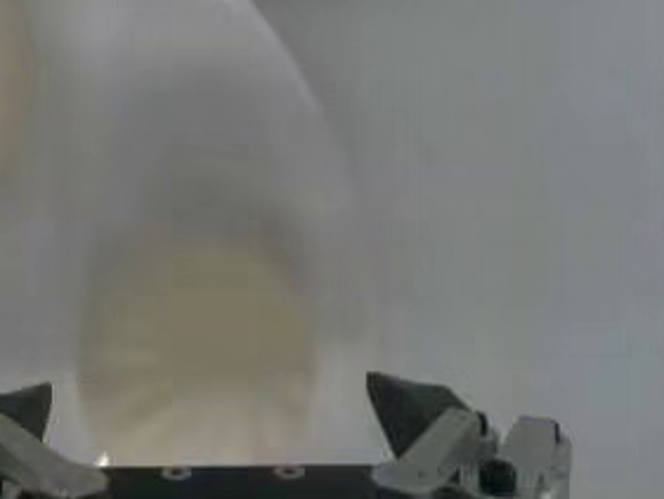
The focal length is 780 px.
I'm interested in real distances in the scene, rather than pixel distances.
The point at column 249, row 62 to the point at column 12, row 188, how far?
Looks like 8.5 centimeters.
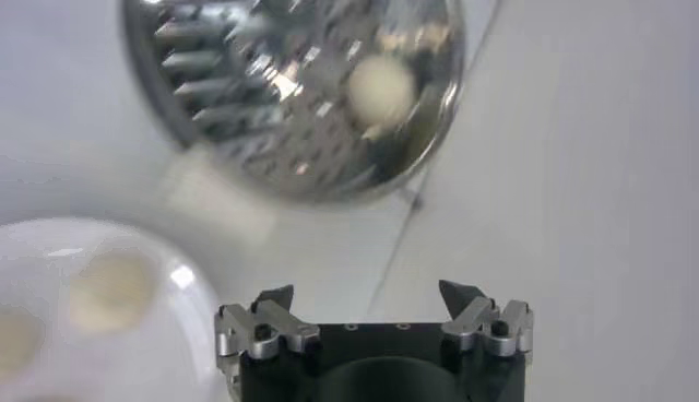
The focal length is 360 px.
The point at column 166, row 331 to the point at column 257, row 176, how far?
Looks like 26.9 centimeters.
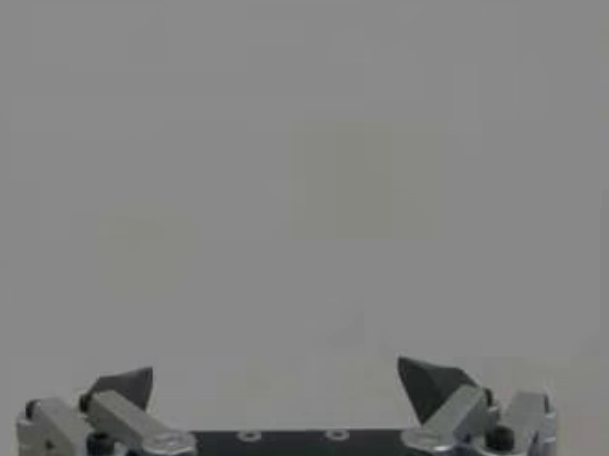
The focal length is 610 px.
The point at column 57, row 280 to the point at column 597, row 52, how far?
Looks like 40.5 centimeters.
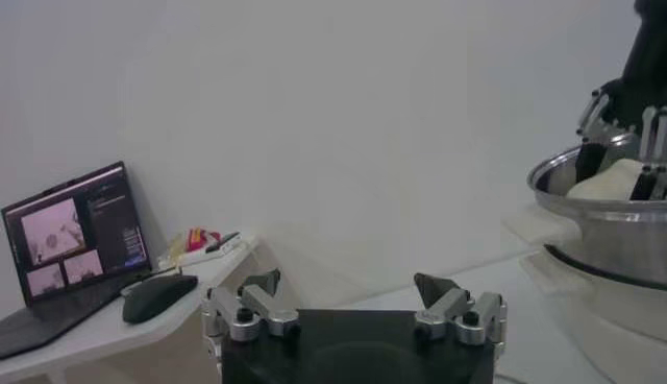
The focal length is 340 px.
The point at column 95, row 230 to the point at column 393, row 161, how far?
Looks like 67.0 centimeters.
